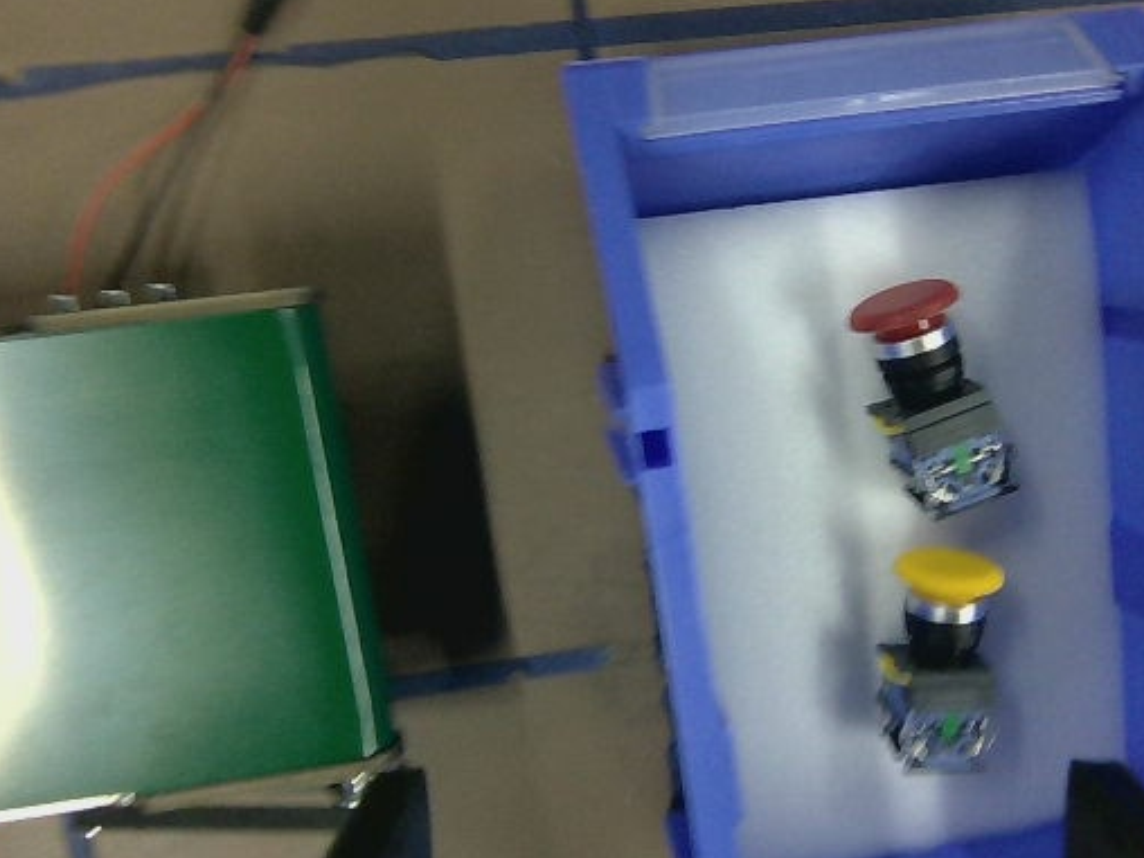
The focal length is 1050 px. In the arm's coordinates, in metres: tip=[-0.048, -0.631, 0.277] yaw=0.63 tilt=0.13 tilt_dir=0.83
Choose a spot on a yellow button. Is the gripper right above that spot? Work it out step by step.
Yellow button: at (942, 575)
Spot straight below the gripper: (614, 500)
Gap right in the image ~ 0.122 m
Gap up in the image ~ -0.027 m
Image right, in the arm's axes = (cos(yaw), sin(yaw)) = (cos(0.63), sin(0.63)) = (0.808, 0.589)
Image up, in the arm's axes = (-sin(yaw), cos(yaw)) = (-0.589, 0.808)
Move = gap right * image right + gap up * image up = 0.122 * (0.808, 0.589) + (-0.027) * (-0.589, 0.808) = (0.114, 0.050) m
Target = tip + move = (-0.048, -0.631) + (0.114, 0.050) = (0.066, -0.581) m
Distance to move = sqrt(0.114**2 + 0.050**2) = 0.124 m
Lined up (within 0.02 m)? 0.124 >= 0.02, so no
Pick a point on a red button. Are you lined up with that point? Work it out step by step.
Red button: at (901, 311)
Spot straight below the gripper: (614, 500)
Gap right in the image ~ 0.102 m
Gap up in the image ~ 0.073 m
Image right, in the arm's axes = (cos(yaw), sin(yaw)) = (cos(0.63), sin(0.63)) = (0.808, 0.589)
Image up, in the arm's axes = (-sin(yaw), cos(yaw)) = (-0.589, 0.808)
Move = gap right * image right + gap up * image up = 0.102 * (0.808, 0.589) + 0.073 * (-0.589, 0.808) = (0.039, 0.119) m
Target = tip + move = (-0.048, -0.631) + (0.039, 0.119) = (-0.009, -0.512) m
Distance to move = sqrt(0.039**2 + 0.119**2) = 0.125 m
Lined up (within 0.02 m)? 0.125 >= 0.02, so no
